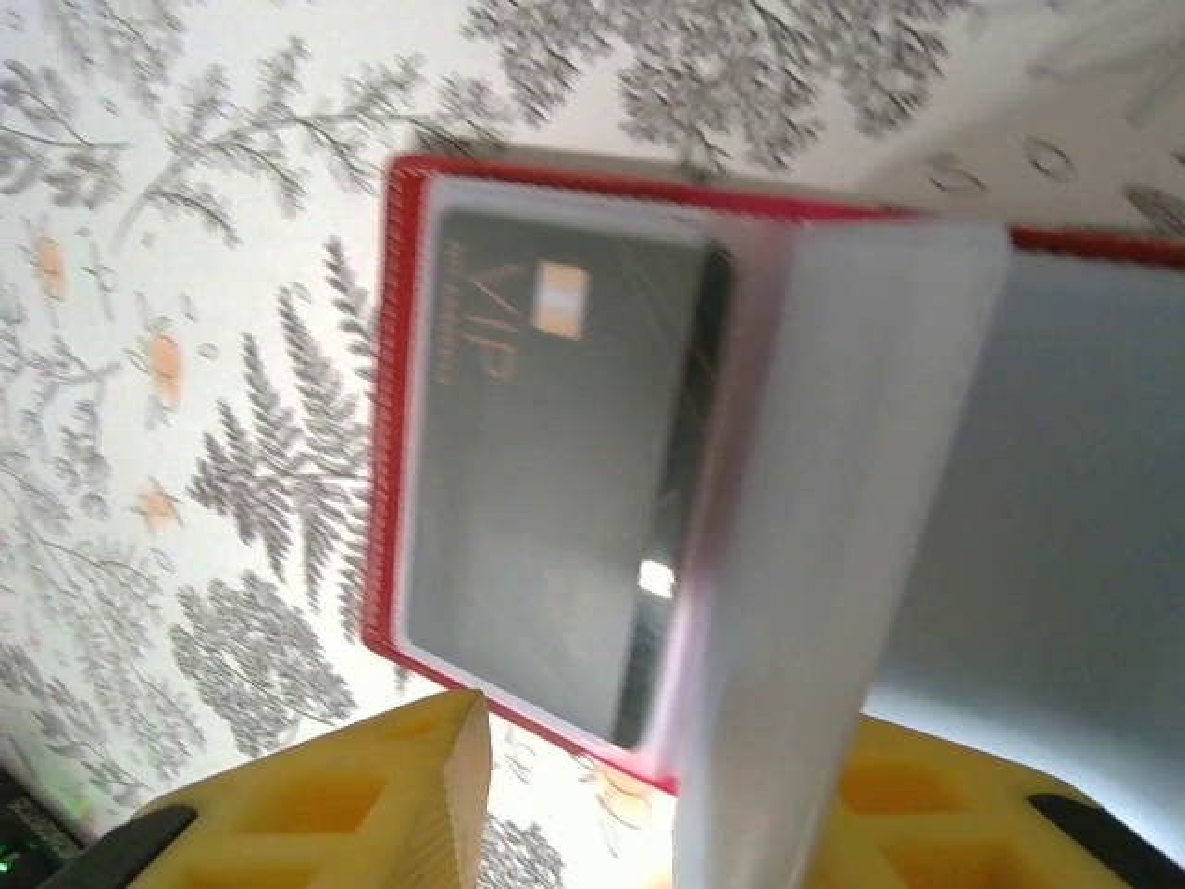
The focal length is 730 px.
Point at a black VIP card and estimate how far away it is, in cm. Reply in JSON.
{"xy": [565, 399], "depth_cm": 11.8}
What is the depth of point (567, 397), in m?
0.118
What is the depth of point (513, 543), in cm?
12.9
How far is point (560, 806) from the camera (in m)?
0.150
